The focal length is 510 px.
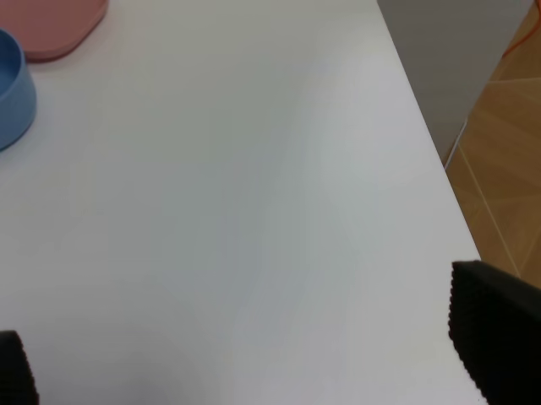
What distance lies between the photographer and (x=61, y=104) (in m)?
0.430

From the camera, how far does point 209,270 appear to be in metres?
0.350

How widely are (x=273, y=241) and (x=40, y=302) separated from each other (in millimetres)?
159

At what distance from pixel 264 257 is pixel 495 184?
1103 millimetres

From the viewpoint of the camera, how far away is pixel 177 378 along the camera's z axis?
0.310 metres

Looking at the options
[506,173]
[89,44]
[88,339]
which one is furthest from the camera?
[506,173]

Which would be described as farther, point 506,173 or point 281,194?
point 506,173

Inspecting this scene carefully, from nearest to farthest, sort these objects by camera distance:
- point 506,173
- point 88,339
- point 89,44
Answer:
point 88,339, point 89,44, point 506,173

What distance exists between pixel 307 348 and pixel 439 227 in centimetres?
13.3

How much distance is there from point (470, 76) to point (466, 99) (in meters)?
0.057

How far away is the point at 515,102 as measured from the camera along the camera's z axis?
143.2 centimetres

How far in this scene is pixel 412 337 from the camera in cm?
32.5

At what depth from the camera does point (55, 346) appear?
321 millimetres

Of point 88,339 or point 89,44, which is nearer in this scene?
point 88,339

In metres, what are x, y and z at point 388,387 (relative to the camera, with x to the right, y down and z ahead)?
(0.072, 0.109, 0.309)

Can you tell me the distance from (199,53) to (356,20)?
0.153 metres

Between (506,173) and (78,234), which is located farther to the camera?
(506,173)

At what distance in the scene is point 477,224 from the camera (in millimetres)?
1234

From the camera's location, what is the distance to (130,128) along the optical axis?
417 millimetres

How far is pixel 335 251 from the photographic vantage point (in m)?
0.359

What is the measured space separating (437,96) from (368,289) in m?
0.577

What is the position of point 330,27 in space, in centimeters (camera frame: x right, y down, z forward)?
(5.9, -16.9, 48.3)

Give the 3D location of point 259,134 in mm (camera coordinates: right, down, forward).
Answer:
(-7, -59, 415)
